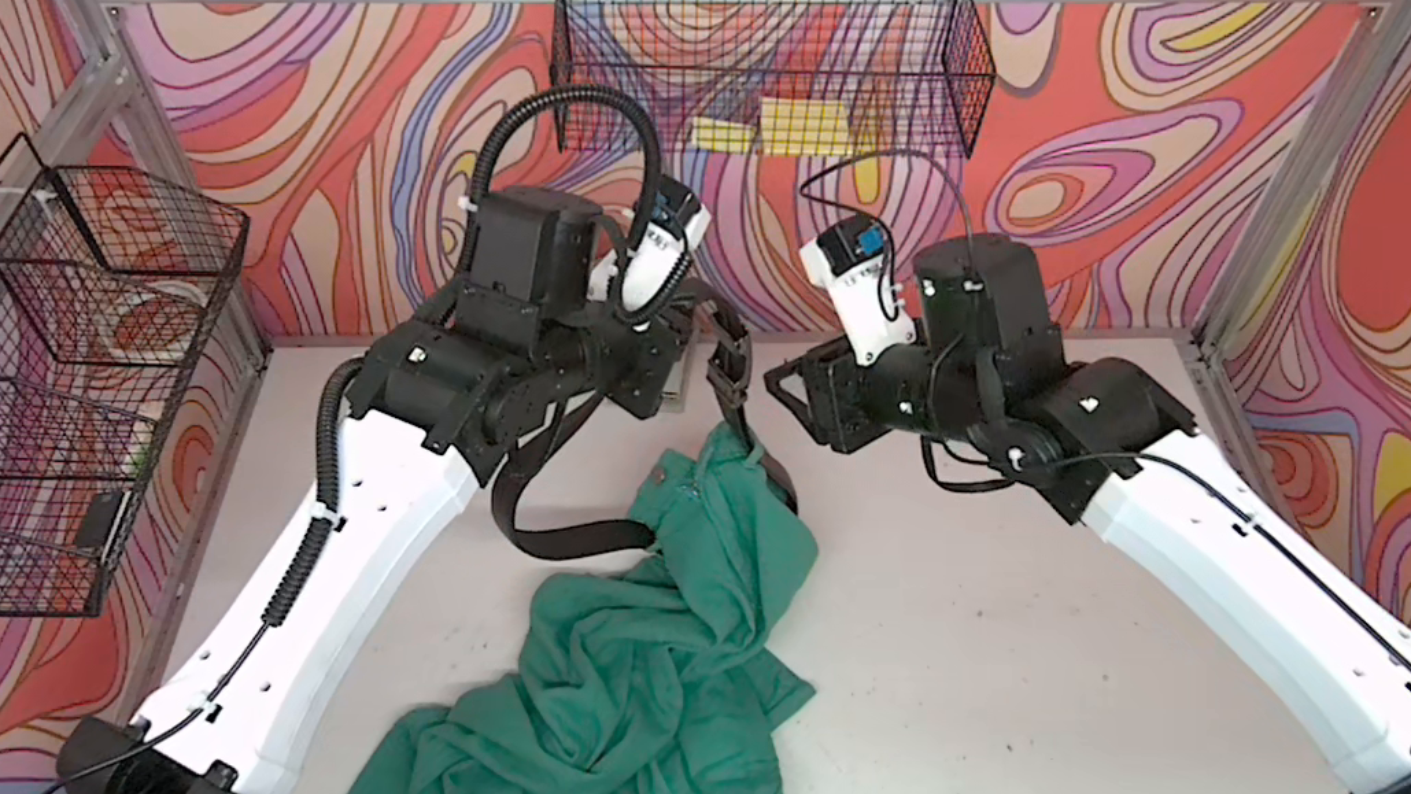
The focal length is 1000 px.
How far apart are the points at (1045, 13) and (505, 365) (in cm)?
74.2
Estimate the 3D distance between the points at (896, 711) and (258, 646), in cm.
63.7
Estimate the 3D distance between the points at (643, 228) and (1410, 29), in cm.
81.0
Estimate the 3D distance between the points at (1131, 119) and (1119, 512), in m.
0.707
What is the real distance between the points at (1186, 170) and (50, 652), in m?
1.227
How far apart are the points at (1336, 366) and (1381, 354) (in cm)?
7.3
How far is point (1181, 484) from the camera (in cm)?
50.2
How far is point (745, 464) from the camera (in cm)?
87.1
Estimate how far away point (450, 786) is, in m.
0.835
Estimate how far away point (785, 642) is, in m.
0.954
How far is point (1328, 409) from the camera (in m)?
1.063
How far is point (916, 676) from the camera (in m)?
0.942
